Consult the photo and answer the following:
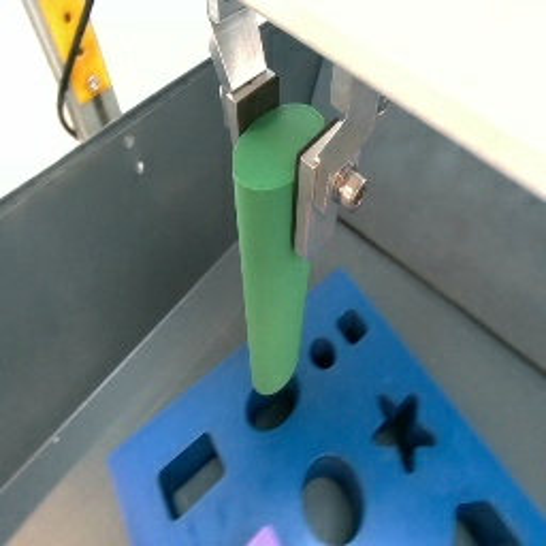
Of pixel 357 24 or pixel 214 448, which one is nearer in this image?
pixel 357 24

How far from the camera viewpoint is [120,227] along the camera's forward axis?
0.298m

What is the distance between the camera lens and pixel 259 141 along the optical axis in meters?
0.126

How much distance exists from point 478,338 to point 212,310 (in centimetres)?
27.4

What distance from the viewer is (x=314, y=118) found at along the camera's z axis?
0.128 meters

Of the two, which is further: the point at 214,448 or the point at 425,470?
the point at 214,448

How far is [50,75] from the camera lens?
28.8 cm

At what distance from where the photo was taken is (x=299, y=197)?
117 mm

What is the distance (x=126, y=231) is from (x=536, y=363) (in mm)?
393

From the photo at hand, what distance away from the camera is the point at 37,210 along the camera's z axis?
24.8cm

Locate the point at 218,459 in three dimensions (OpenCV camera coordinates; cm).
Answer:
(-4.1, 11.9, 28.2)

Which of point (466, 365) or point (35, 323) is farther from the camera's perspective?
point (466, 365)

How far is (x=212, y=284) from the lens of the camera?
374 millimetres

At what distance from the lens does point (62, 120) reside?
0.306 metres

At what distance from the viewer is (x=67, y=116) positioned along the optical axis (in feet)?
1.011

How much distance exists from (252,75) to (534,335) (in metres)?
0.331

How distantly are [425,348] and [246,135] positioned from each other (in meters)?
0.277

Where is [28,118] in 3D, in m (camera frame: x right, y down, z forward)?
(-0.207, -0.101, 0.287)

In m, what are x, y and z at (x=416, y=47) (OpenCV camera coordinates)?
(0.029, -0.033, 0.064)

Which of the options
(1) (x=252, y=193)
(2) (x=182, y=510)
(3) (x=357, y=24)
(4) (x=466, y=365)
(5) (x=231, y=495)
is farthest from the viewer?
(4) (x=466, y=365)

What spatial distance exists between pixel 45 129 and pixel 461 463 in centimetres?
39.8

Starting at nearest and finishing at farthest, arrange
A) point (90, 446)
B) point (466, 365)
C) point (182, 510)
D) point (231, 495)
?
point (231, 495)
point (182, 510)
point (90, 446)
point (466, 365)

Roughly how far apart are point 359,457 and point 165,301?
0.727 ft
